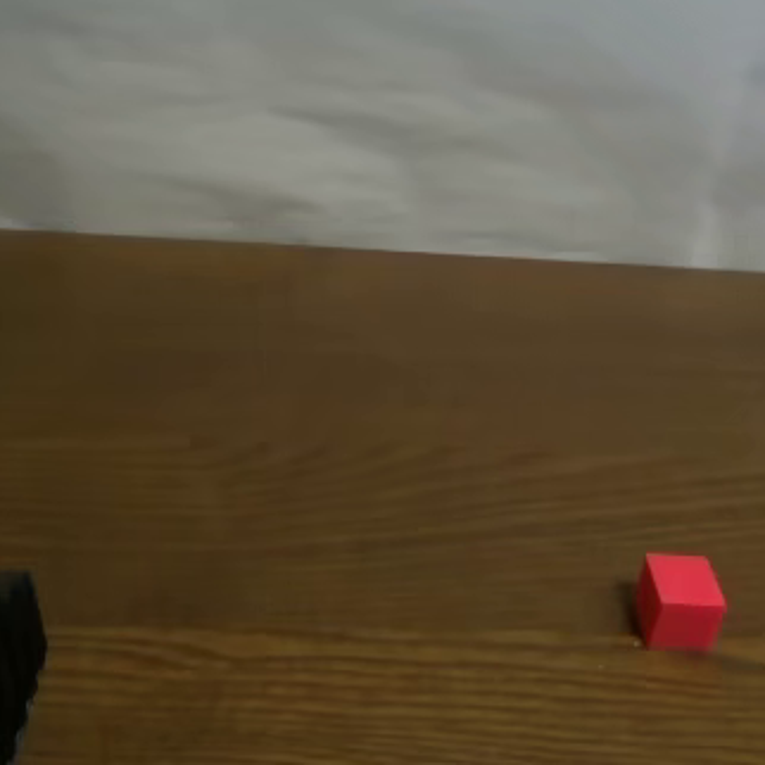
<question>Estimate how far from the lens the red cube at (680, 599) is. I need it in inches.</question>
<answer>About 12.0 in from the camera.</answer>
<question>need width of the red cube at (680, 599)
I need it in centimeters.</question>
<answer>3.3 cm or so.</answer>
